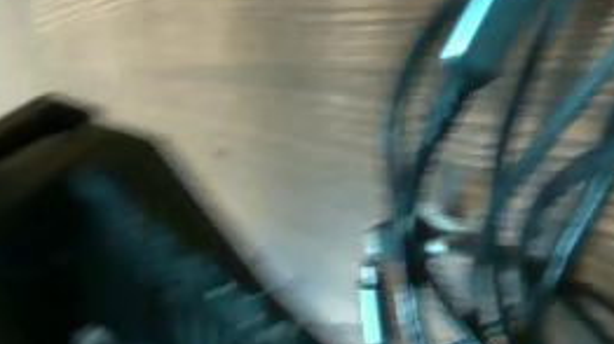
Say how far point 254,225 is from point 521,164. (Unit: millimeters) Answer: 199 millimeters
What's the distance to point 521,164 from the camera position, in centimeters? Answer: 17.5 centimeters
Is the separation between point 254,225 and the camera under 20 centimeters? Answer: no
